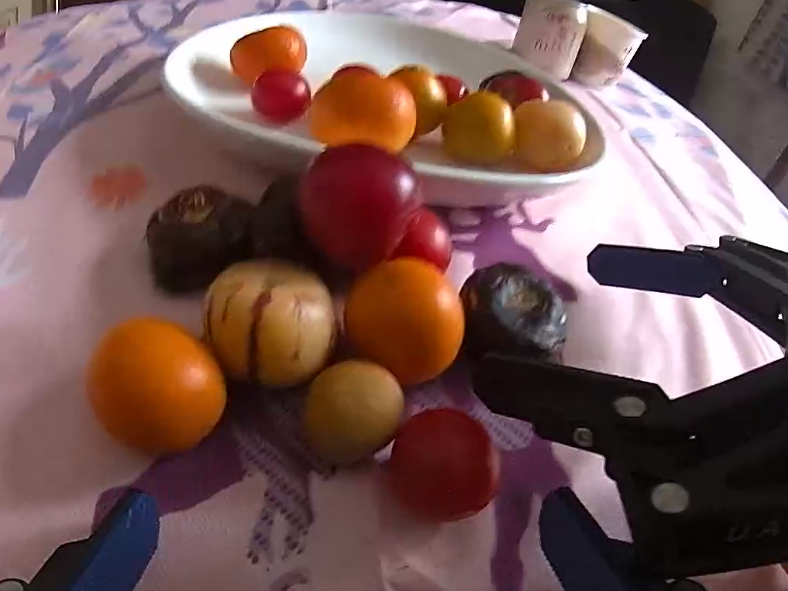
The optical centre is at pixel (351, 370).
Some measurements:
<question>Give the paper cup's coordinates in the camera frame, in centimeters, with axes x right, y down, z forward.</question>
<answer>[25.8, -31.5, 33.8]</answer>
